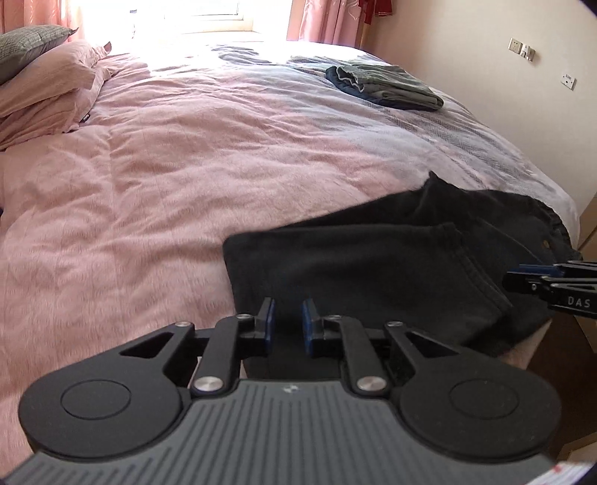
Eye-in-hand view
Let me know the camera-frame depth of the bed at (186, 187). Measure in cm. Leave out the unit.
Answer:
32.9
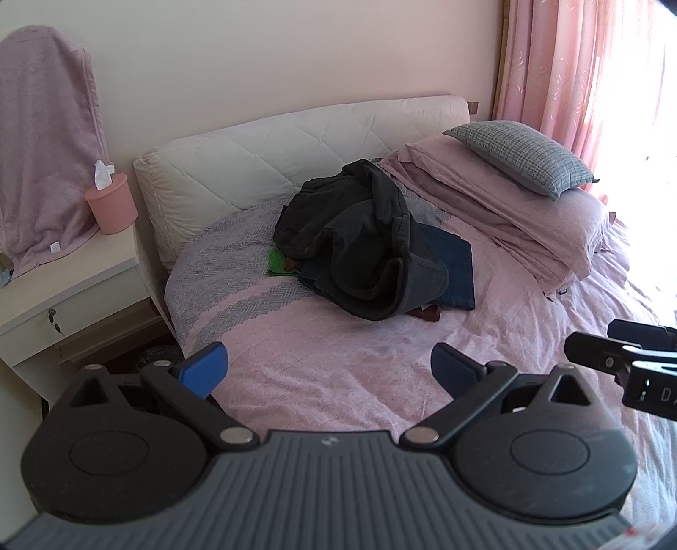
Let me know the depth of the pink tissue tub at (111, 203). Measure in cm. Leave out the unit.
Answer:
69.4
